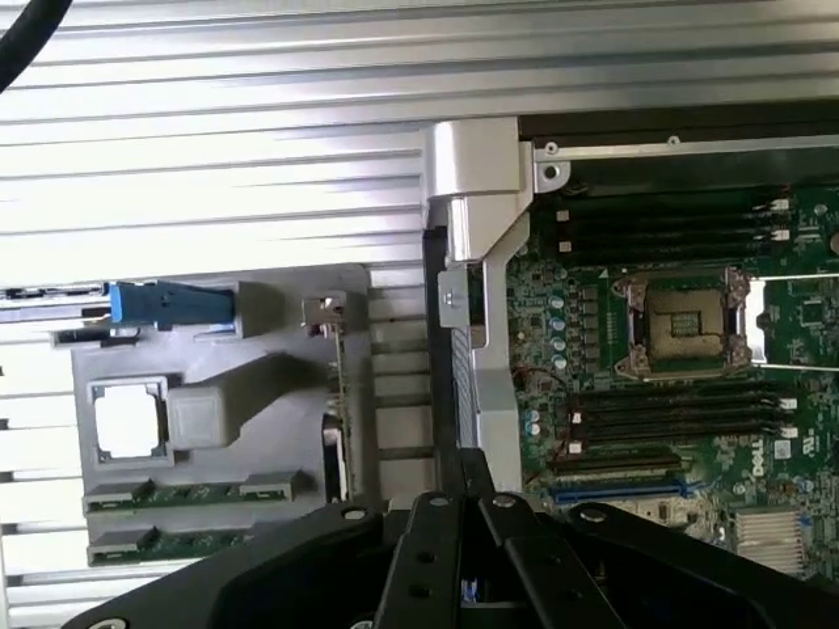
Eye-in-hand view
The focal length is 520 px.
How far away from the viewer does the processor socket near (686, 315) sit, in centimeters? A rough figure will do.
approximately 36 cm
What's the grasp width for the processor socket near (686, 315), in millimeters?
approximately 82 mm
